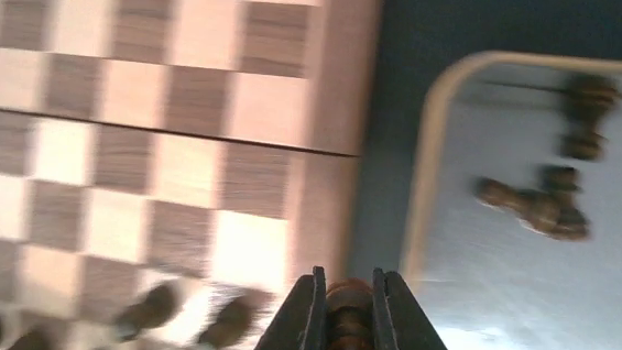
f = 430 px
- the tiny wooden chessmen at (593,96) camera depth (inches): 6
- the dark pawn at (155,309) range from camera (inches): 7
